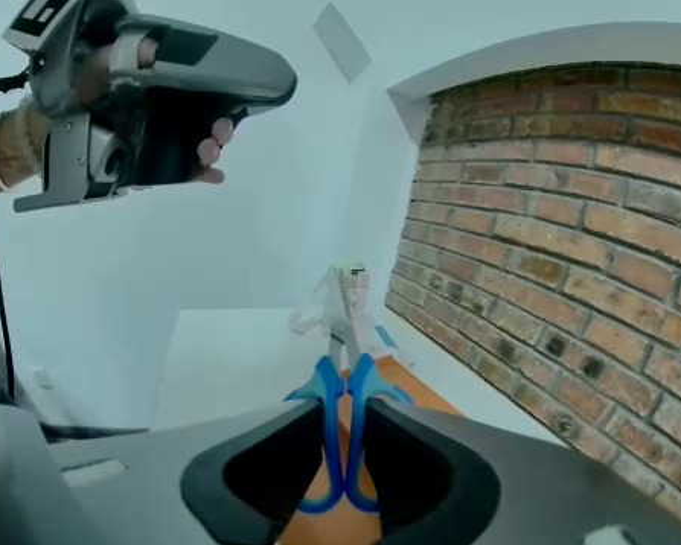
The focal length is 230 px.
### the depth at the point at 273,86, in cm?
11.0 centimetres

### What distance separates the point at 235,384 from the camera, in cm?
32.7 centimetres

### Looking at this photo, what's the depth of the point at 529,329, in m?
0.359 metres

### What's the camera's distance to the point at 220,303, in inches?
23.3 inches

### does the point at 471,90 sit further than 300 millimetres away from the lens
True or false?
True

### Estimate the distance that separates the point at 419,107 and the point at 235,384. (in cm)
84.8 centimetres

